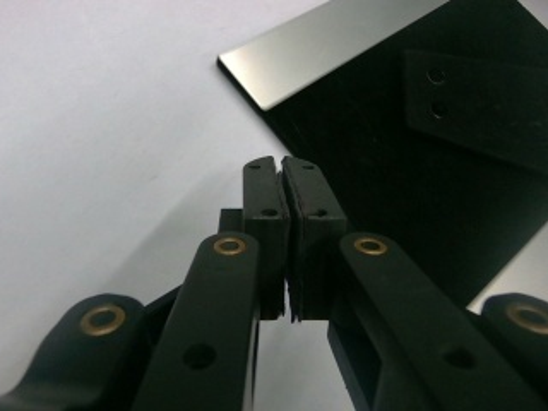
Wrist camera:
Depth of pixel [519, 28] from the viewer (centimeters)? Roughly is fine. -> 20 cm
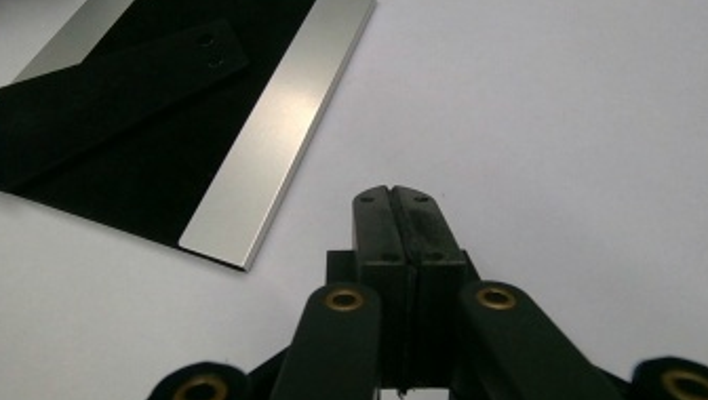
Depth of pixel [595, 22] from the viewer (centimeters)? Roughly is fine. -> 22 cm
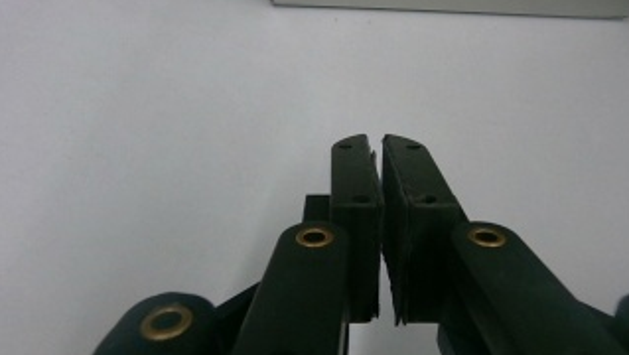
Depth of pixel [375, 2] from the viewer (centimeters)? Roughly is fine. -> 18 cm
